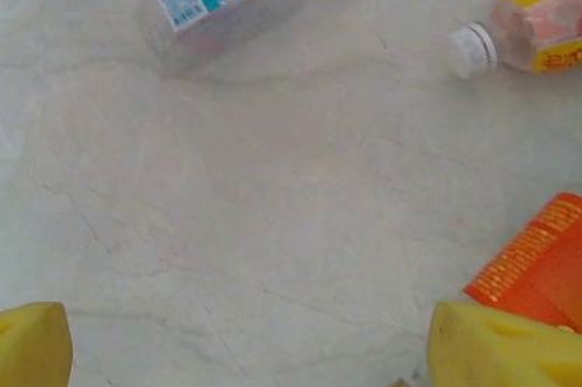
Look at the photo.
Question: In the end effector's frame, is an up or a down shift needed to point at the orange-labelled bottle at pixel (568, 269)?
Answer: down

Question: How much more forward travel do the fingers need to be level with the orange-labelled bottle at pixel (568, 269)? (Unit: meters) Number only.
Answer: 0.13

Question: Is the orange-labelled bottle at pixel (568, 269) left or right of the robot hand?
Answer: right

